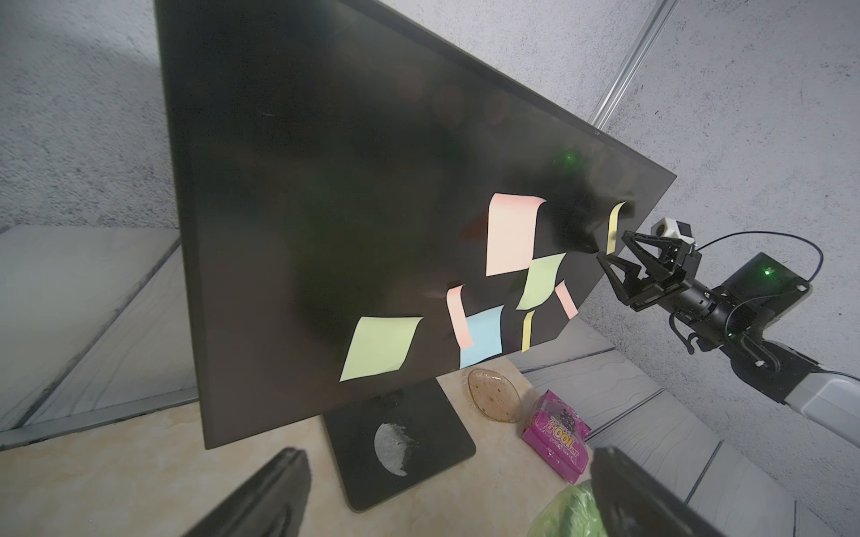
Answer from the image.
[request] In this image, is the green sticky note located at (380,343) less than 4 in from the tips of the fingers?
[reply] no
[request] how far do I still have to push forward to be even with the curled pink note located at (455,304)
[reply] approx. 9.4 in
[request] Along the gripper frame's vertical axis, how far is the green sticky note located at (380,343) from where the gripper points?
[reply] down by 4.7 in
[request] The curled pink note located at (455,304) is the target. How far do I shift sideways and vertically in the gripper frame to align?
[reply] right by 0.9 in, then down by 3.8 in
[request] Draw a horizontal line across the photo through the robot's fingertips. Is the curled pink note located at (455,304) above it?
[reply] yes
